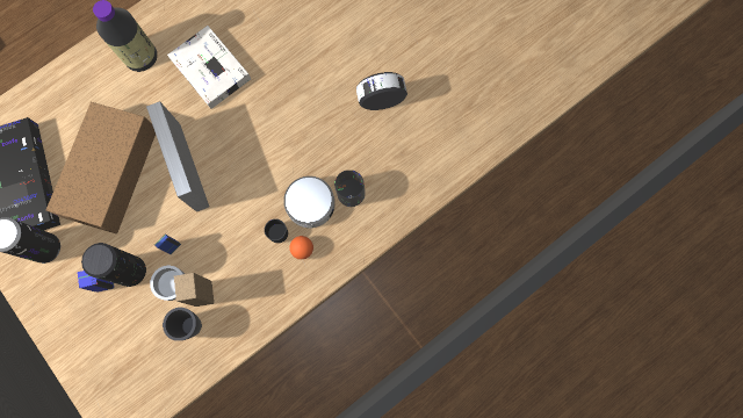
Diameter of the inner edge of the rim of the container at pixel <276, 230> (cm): 3 cm
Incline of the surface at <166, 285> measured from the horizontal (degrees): 0°
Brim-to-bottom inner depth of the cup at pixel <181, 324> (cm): 6 cm
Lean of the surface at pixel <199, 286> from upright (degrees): 2°
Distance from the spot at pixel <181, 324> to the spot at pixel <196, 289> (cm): 11 cm
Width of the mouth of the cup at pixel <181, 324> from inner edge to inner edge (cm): 4 cm
